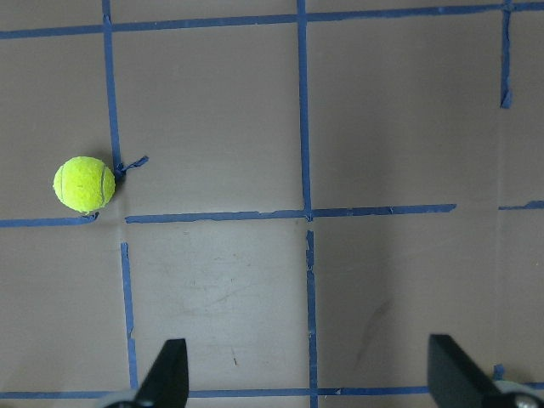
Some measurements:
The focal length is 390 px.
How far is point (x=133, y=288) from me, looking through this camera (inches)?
20.3
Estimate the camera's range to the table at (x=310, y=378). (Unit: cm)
52.0
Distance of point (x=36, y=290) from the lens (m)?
0.519
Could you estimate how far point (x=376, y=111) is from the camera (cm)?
48.2
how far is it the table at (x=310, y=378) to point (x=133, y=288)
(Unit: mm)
261
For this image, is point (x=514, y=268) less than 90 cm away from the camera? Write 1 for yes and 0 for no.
1
